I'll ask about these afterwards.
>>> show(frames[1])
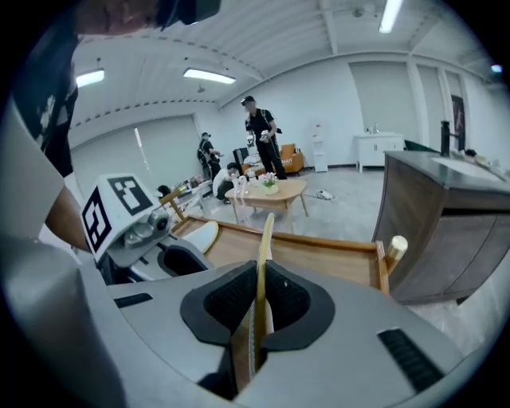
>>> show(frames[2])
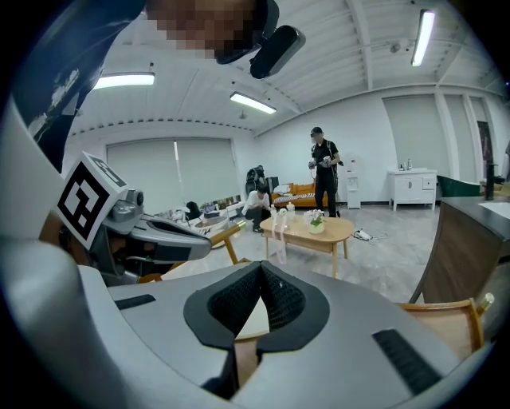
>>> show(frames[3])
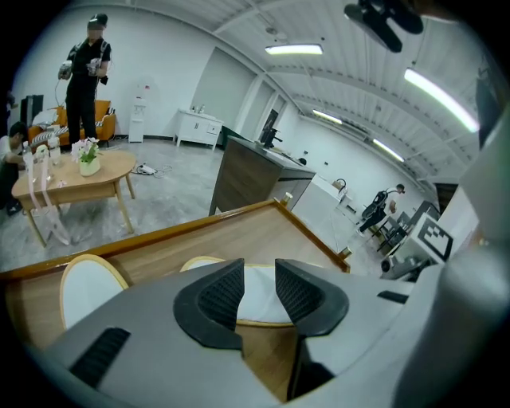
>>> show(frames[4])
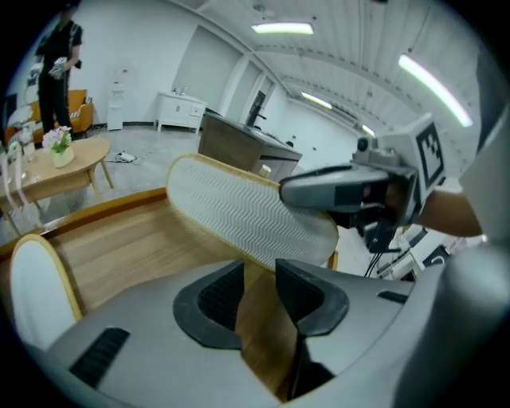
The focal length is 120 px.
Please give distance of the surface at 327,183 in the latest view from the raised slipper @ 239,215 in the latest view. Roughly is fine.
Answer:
0.1 m
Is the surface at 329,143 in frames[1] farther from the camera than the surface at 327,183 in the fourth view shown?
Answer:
yes
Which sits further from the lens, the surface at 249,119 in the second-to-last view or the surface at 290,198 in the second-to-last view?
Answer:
the surface at 249,119 in the second-to-last view
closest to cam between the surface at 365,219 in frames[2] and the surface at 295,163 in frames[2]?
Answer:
the surface at 365,219 in frames[2]
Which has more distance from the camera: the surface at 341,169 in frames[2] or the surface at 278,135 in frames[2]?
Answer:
the surface at 278,135 in frames[2]
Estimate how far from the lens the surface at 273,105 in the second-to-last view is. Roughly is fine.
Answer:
3.7 m
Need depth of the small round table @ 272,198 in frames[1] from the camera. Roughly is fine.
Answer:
1.0 m
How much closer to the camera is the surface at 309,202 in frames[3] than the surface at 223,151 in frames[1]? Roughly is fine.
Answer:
2.0 m
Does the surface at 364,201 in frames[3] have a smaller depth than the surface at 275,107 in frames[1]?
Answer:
no
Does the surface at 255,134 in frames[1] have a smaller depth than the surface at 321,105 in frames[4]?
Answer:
yes
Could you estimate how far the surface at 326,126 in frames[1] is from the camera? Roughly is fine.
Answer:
2.3 m
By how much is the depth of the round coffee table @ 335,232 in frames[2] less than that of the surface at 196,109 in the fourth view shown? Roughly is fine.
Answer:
1.2 m
